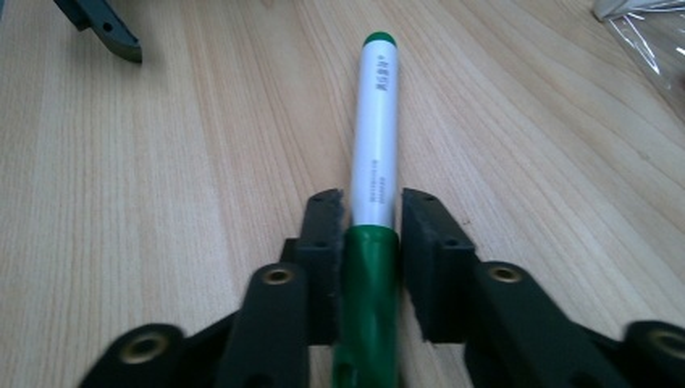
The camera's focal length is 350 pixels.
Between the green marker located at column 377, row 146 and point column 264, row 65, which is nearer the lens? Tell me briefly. Looks like the green marker located at column 377, row 146.
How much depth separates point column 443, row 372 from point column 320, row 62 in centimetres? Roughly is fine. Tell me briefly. It's 6 centimeters farther away.
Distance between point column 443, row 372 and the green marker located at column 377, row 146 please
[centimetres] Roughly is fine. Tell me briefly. My estimate is 6 centimeters.
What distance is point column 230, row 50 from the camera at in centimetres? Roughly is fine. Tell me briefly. Close to 16 centimeters.
